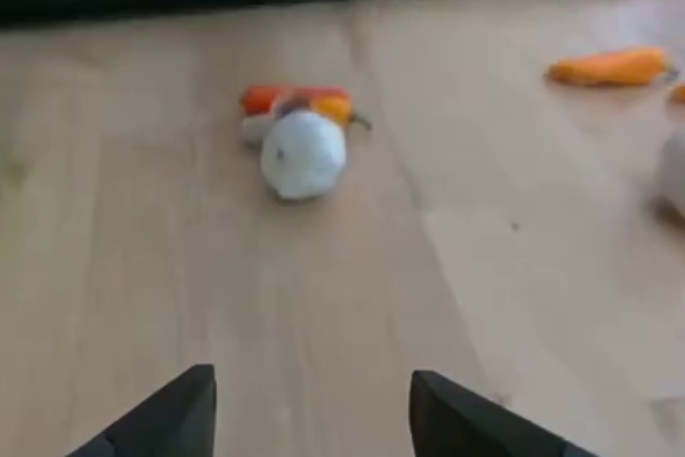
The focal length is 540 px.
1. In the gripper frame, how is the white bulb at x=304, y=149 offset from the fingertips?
0.3 cm right, then 3.4 cm up, then 13.1 cm forward.
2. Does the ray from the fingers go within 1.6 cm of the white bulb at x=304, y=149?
No.
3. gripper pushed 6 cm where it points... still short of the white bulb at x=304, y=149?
Yes.
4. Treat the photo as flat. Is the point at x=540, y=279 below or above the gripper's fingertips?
Above.
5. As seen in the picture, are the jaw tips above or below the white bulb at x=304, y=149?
Below.
